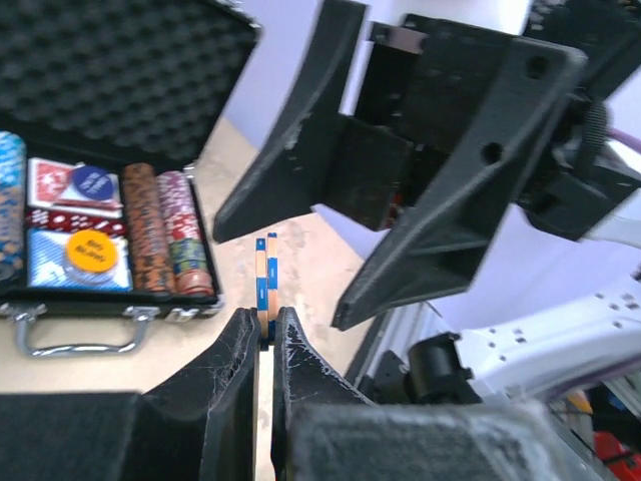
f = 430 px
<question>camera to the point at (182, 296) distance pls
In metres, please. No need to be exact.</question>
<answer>The depth is 0.44 metres.</answer>
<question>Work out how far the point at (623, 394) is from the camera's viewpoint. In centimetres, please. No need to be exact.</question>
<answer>It's roughly 118 centimetres from the lens.</answer>
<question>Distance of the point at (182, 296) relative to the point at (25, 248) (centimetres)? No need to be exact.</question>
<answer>Roughly 15 centimetres in a straight line.</answer>
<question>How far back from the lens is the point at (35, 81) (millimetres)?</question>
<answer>About 422 millimetres from the camera.</answer>
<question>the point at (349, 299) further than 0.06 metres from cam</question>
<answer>Yes.</answer>
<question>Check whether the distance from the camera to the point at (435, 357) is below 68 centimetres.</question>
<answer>Yes.</answer>
